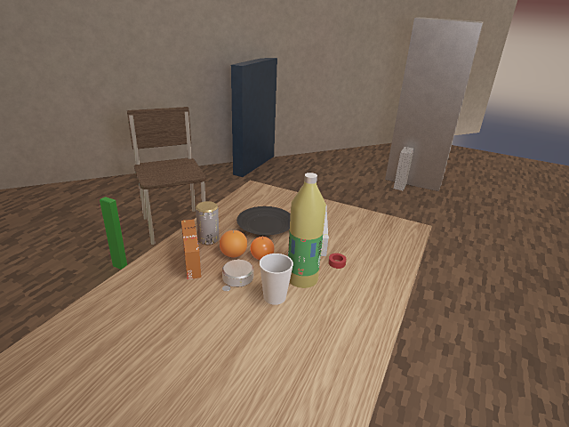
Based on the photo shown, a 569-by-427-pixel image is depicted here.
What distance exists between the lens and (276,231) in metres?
1.31

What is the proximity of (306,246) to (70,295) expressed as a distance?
1.91 metres

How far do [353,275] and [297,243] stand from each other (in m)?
0.23

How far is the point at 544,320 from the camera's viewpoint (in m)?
2.33

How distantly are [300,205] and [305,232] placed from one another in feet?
0.23

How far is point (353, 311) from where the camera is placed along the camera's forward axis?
1000 millimetres

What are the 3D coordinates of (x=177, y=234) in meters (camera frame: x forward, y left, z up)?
(1.278, 0.343, -0.067)

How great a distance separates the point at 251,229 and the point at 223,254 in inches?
6.34

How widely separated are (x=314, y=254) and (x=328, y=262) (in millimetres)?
163

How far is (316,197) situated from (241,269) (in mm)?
292

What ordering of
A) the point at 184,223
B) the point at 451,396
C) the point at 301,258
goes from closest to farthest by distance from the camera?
the point at 301,258 < the point at 184,223 < the point at 451,396

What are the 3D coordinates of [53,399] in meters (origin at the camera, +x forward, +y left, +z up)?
(0.756, 0.436, -0.352)

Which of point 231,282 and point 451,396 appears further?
point 451,396

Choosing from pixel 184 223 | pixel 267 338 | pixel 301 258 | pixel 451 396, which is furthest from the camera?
pixel 451 396

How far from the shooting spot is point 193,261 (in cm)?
106.0

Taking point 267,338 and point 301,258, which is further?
point 301,258

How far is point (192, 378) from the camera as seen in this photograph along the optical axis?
2.655 feet

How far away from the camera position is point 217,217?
47.54 inches

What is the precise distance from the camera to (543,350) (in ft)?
6.97

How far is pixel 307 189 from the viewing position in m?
0.96

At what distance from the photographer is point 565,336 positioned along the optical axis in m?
2.22

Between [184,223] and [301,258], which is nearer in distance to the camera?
[301,258]

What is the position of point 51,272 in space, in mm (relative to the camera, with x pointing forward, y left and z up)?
(2516, 1467, -372)
